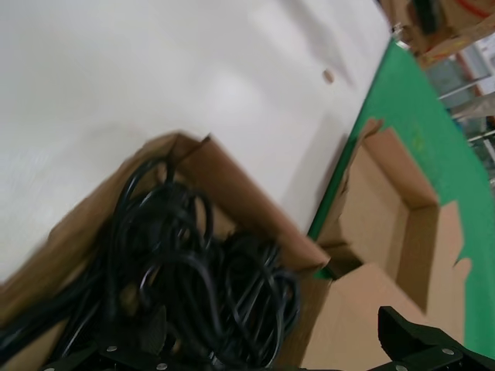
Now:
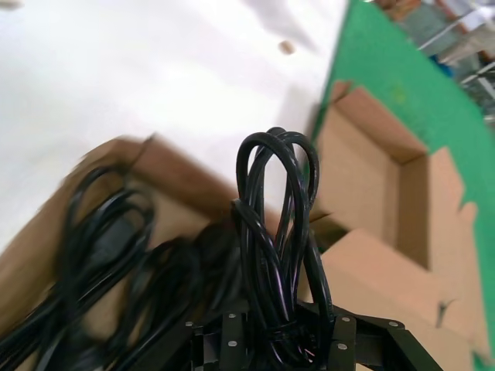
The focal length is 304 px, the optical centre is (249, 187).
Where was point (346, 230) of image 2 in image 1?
[361, 262]
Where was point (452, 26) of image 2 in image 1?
[469, 86]
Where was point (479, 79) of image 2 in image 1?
[484, 141]
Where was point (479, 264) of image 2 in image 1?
[465, 320]
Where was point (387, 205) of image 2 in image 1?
[394, 245]
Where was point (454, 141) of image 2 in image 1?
[460, 196]
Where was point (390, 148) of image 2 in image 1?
[405, 192]
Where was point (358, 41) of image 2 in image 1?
[391, 84]
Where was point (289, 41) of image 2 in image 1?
[331, 71]
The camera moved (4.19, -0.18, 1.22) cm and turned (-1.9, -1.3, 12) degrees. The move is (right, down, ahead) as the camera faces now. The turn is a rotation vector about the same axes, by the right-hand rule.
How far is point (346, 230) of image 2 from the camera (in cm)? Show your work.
Match in image 1: (361, 262)
Lens distortion: small
Without the rotation = (361, 262) rotated by (1.9, 1.3, -12) degrees = (380, 226)
Disparity in x = 380 − 346 = 34 px
Pixels from centre = 380 − 249 = 131 px
Depth = (focal length × move right − pixels from centre × move ahead) ÷ disparity = (304 × 4.19 − 131 × 1.22) ÷ 34 = (1273.76 − 159.82) ÷ 34 = 1113.94 ÷ 34 = 32.8 cm
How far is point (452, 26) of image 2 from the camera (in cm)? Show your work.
Match in image 1: (469, 86)
Lens distortion: small
Without the rotation = (469, 86) rotated by (1.9, 1.3, -12) degrees = (455, 27)
Disparity in x = 455 − 452 = 3 px, too small to triangulate
Estimated depth ≈ 394.0 cm
